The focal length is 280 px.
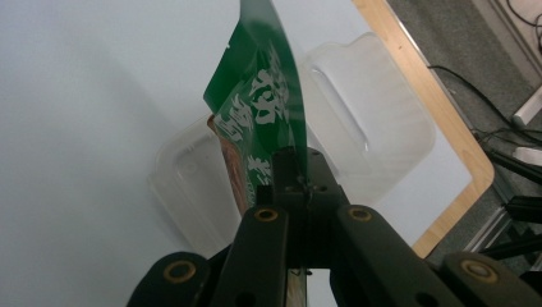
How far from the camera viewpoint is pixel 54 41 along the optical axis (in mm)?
270

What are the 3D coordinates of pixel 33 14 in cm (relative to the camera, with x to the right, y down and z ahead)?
(-22.9, -13.4, 26.8)

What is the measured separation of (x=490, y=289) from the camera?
0.05 meters

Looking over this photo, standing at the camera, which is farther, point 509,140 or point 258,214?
point 509,140

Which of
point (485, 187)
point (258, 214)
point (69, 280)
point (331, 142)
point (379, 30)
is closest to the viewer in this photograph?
point (258, 214)

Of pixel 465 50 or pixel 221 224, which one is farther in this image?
pixel 465 50

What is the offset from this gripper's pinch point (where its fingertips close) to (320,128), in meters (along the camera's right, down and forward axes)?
(0.051, -0.036, 0.222)

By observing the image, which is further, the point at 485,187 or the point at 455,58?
the point at 455,58

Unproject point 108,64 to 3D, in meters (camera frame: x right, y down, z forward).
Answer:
(-0.165, -0.090, 0.281)

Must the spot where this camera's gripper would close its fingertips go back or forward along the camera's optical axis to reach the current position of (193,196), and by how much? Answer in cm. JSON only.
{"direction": "forward", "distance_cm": 18.0}

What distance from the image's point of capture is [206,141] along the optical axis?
299 millimetres

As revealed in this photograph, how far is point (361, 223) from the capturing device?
68 millimetres

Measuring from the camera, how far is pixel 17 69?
262 millimetres

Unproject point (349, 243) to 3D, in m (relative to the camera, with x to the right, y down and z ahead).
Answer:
(0.018, 0.021, 0.064)

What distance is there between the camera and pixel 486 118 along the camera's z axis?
1.24m

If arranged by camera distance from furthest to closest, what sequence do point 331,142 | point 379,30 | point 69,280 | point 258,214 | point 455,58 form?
point 455,58 > point 379,30 > point 331,142 > point 69,280 > point 258,214

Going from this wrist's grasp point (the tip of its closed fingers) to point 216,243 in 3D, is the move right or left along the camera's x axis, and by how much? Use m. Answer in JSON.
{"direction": "left", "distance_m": 0.066}

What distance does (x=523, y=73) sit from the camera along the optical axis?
1.31m

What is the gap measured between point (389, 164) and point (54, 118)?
37.4 centimetres

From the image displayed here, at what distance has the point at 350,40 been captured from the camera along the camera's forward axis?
35.3cm

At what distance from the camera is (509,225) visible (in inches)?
49.04

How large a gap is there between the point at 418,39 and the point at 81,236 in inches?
52.29

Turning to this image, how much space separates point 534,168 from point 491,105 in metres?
0.32

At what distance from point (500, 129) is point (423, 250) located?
4.061 feet

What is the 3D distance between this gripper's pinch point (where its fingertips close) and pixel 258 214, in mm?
41

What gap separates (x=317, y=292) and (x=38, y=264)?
0.28 metres

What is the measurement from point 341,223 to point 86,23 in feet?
1.07
